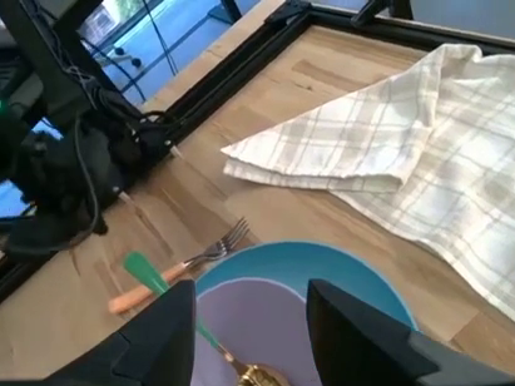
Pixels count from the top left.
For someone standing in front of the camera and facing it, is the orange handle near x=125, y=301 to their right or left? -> right
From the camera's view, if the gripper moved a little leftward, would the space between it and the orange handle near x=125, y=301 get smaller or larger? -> smaller
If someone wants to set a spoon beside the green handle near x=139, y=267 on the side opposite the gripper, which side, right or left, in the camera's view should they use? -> left
